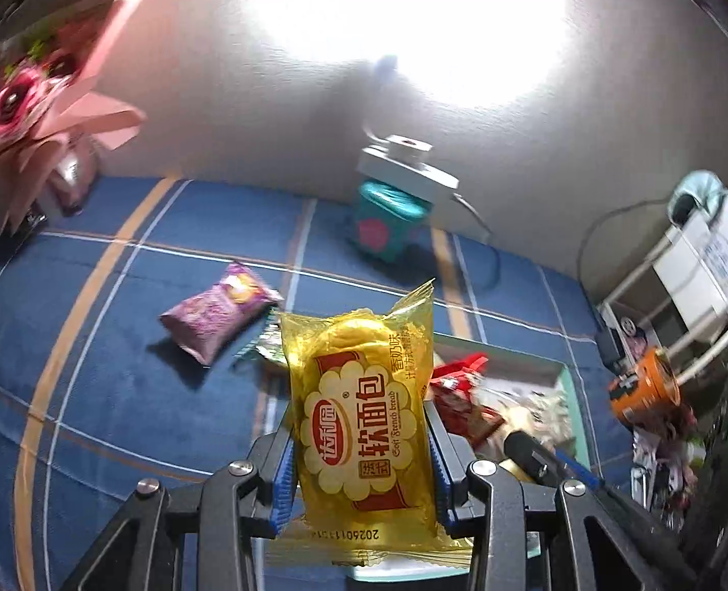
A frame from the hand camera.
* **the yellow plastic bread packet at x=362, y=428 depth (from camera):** 83 millimetres
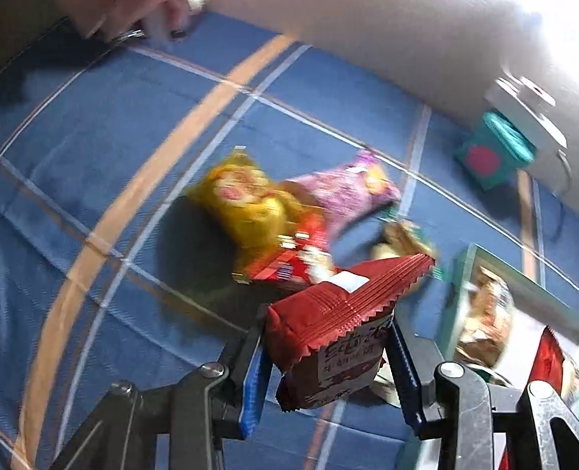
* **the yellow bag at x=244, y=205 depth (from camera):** 213 millimetres
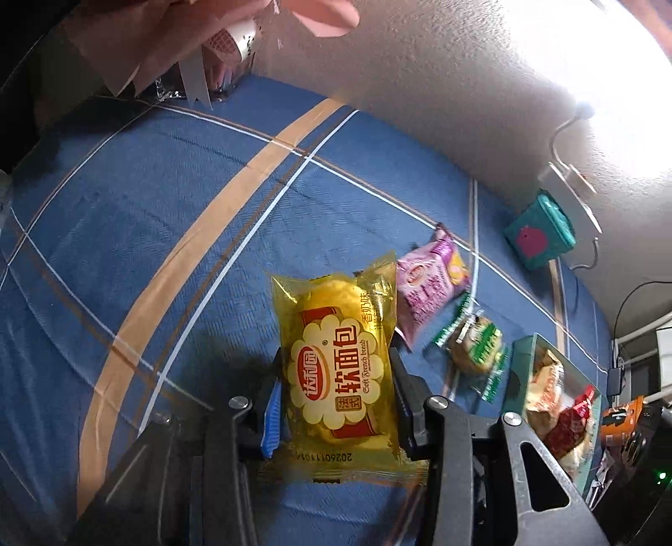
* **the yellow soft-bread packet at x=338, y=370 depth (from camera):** 87 millimetres
